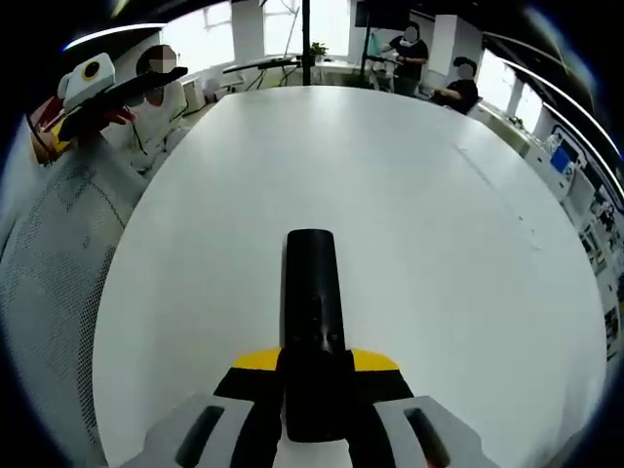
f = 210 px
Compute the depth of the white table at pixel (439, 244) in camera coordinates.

0.177 meters.

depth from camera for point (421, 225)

0.189 meters.

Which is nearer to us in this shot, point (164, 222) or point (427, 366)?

Point (427, 366).

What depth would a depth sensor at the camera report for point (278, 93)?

0.489 meters.

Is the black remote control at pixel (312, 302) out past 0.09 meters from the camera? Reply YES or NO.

YES.

